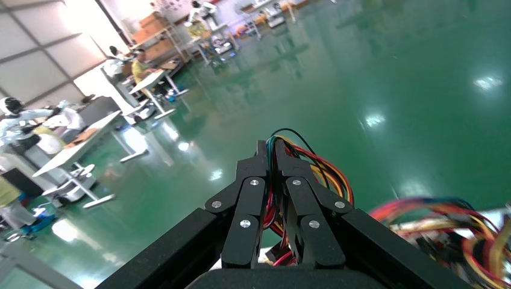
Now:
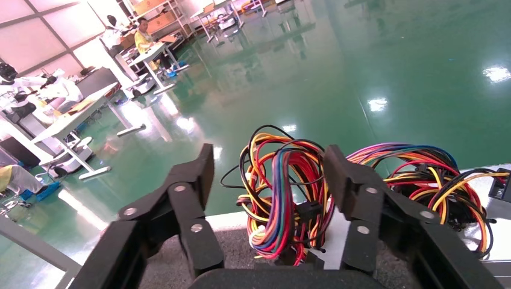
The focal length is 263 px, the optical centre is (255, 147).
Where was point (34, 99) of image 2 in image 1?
[40, 131]
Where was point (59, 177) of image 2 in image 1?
[63, 206]
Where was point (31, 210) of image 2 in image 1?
[35, 242]
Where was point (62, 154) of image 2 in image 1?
[66, 183]
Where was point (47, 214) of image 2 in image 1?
[50, 245]
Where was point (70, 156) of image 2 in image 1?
[75, 185]
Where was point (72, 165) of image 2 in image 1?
[76, 194]
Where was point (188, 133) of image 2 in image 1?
[189, 156]
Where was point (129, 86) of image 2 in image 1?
[130, 112]
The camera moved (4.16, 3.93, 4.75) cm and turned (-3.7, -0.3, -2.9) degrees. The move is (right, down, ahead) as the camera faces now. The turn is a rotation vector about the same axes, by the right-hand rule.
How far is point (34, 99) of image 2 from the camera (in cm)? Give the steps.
Same point in image 1: (40, 131)
Lens distortion: small
Without the rotation = (40, 131) rotated by (3.7, 0.3, 2.9) degrees = (42, 103)
Disparity in x = 42 - 34 = 8 px, too small to triangulate
Depth by eye ≈ 336.3 cm
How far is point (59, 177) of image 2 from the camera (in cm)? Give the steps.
Same point in image 1: (63, 206)
Lens distortion: small
Without the rotation = (63, 206) rotated by (3.7, 0.3, 2.9) degrees = (65, 179)
Disparity in x = 65 - 59 = 6 px, too small to triangulate
Depth by eye ≈ 376.7 cm
